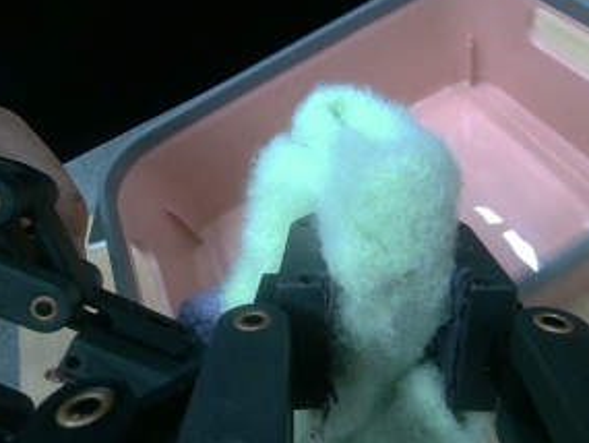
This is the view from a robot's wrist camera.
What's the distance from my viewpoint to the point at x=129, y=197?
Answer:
~27 cm
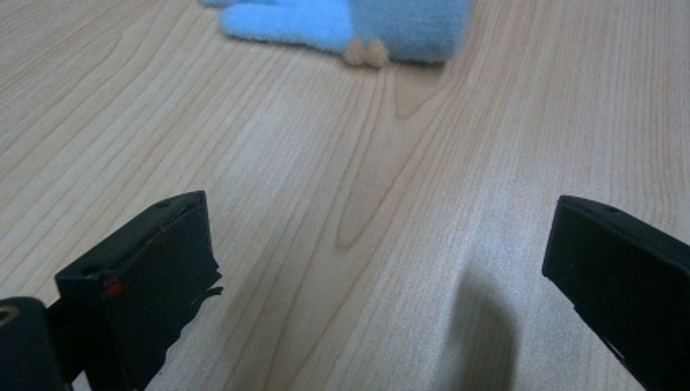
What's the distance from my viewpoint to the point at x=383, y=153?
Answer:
~13 cm
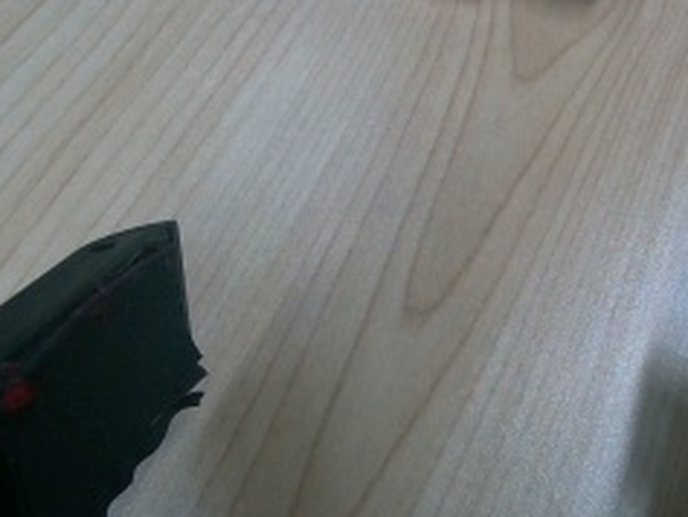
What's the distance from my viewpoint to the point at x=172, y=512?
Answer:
~10 cm
